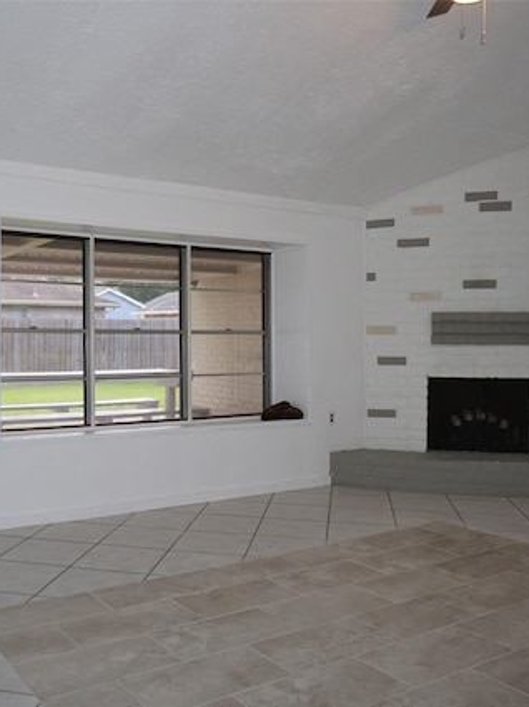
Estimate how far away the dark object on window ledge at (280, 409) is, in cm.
577.3
